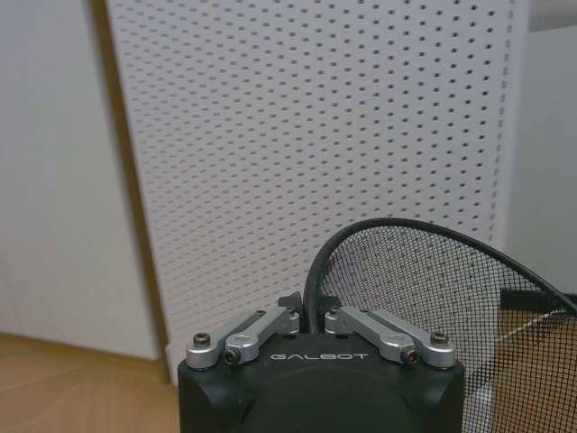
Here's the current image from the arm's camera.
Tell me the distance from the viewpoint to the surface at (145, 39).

57.5 cm

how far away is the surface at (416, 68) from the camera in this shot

46.3 cm

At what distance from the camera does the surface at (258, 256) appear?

62.3 cm

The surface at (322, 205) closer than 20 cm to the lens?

no

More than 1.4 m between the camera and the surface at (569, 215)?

no

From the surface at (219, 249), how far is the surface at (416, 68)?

42.7 cm

